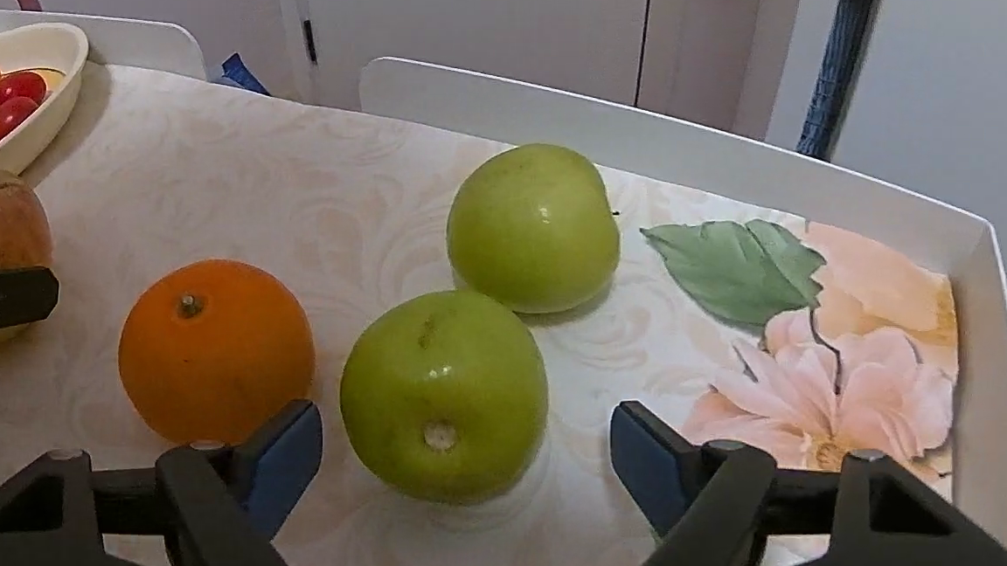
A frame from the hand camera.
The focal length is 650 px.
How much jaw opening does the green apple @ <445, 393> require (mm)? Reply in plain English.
Best guess: 50 millimetres.
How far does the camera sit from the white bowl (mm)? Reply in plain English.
The depth is 351 millimetres.
